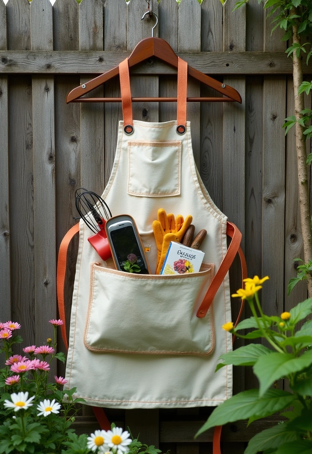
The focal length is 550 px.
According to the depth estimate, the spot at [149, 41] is 1.37m from the camera.
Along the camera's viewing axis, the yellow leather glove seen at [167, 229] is 1.35m out.
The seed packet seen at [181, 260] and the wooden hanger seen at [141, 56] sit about 0.52m from each other.
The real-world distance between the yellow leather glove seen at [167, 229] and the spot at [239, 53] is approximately 0.49m.
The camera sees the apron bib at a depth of 1.29m.
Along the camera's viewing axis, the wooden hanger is 1.38m out.
